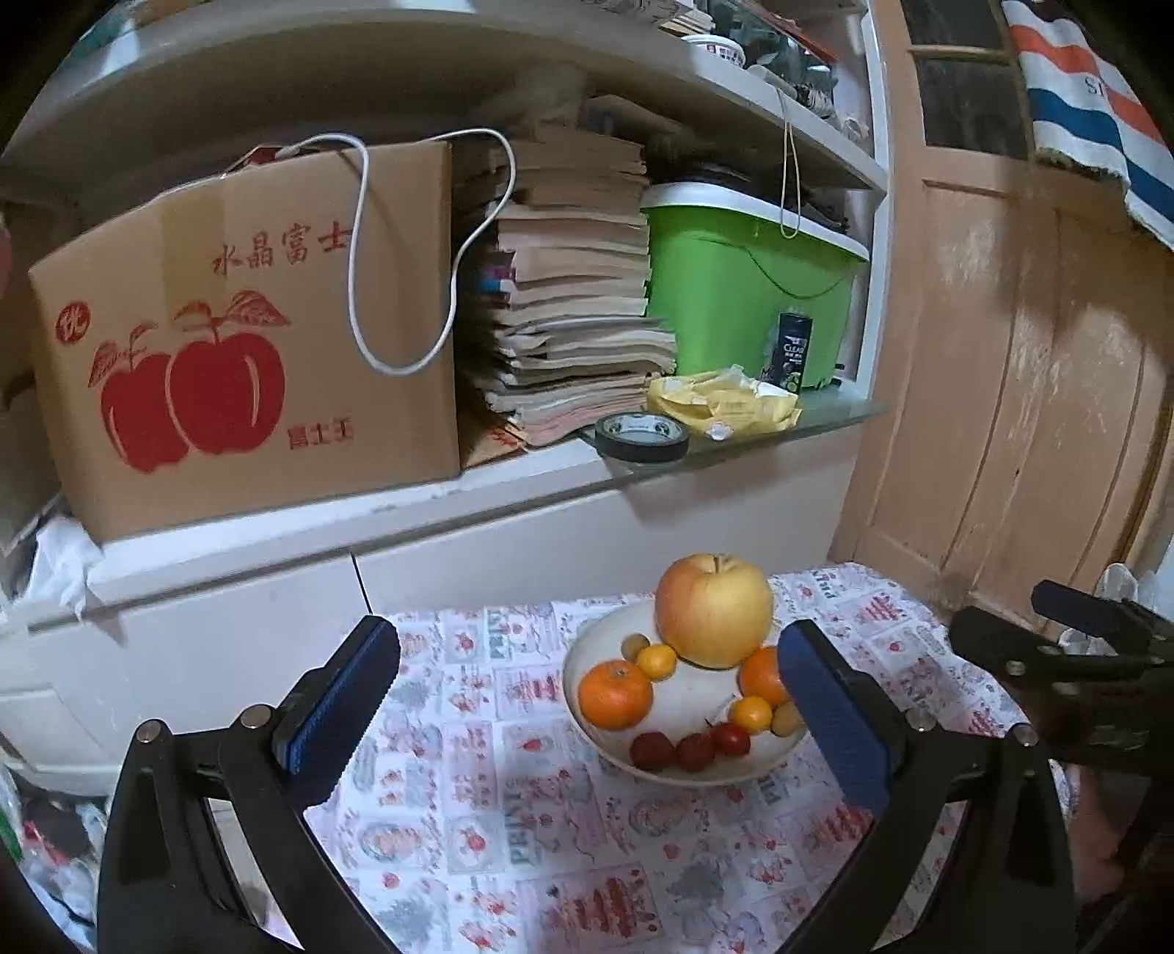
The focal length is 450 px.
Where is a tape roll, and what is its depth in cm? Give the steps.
Location: (643, 437)
Edges: (593, 438), (689, 438)
Span in pixels = 689 - 593 = 96 px
True span ≈ 8.9 cm
Depth = focal length × true span / span in pixels = 450 × 8.9 / 96 = 41.7 cm
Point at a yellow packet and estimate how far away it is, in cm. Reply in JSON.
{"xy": [723, 401], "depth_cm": 42.5}
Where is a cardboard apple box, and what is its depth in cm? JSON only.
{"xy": [243, 353], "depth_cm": 25.5}
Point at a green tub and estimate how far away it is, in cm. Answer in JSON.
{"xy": [742, 287], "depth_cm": 49.0}
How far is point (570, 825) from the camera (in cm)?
21.5
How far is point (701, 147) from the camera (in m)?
0.44
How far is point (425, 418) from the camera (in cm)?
34.4
